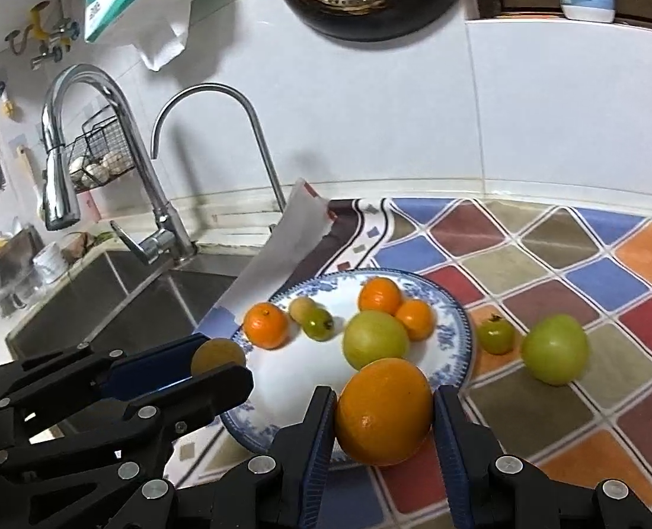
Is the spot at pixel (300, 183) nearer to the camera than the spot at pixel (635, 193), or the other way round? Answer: the spot at pixel (635, 193)
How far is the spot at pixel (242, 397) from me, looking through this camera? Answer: 14.6 cm
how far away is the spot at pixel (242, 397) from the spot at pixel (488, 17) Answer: 43.2 cm
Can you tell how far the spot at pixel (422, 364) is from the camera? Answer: 26.4 cm
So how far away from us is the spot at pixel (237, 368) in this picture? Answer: 14.3 cm
